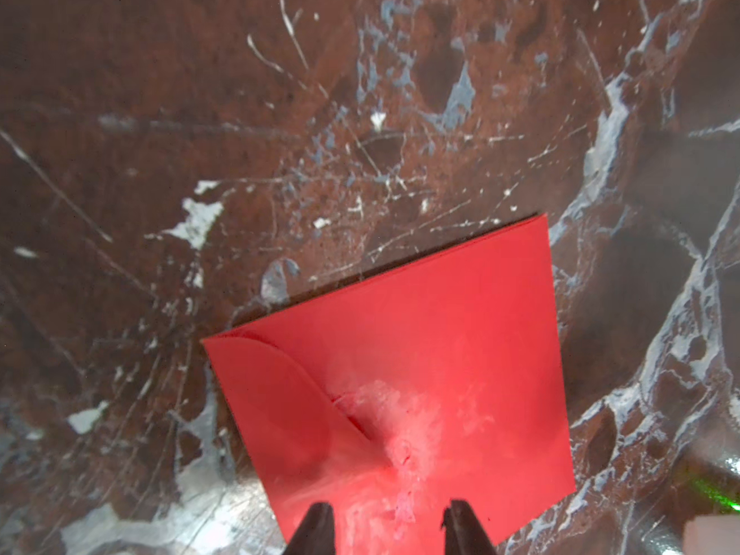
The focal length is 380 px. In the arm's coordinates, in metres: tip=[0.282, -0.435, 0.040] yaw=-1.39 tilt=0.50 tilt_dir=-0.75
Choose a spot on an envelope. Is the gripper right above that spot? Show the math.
Envelope: at (394, 388)
Spot straight below the gripper: (362, 474)
Gap right in the image ≈ 0.010 m
Gap up in the image ≈ 0.023 m
Image right, in the arm's axes = (cos(yaw), sin(yaw)) = (cos(-1.39), sin(-1.39)) = (0.180, -0.984)
Image up, in the arm's axes = (-sin(yaw), cos(yaw)) = (0.984, 0.180)
Move = gap right × image right + gap up × image up = 0.010 × (0.180, -0.984) + 0.023 × (0.984, 0.180) = (0.024, -0.006) m
Goal = tip + move = (0.282, -0.435) + (0.024, -0.006) = (0.306, -0.441) m
Distance to move = √(0.024² + (-0.006)²) = 0.025 m
Lined up (within 0.02 m)? 0.025 ≥ 0.02, so no
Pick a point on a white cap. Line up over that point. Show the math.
White cap: at (728, 546)
Spot straight below the gripper: (362, 474)
Gap right in the image ≈ 0.084 m
Gap up in the image ≈ -0.010 m
Image right, in the arm's axes = (cos(yaw), sin(yaw)) = (cos(-1.39), sin(-1.39)) = (0.180, -0.984)
Image up, in the arm's axes = (-sin(yaw), cos(yaw)) = (0.984, 0.180)
Move = gap right × image right + gap up × image up = 0.084 × (0.180, -0.984) + (-0.010) × (0.984, 0.180) = (0.005, -0.084) m
Goal = tip + move = (0.282, -0.435) + (0.005, -0.084) = (0.287, -0.519) m
Distance to move = √(0.005² + (-0.084)²) = 0.084 m
Lined up already (within 0.02 m)? 0.084 ≥ 0.02, so no
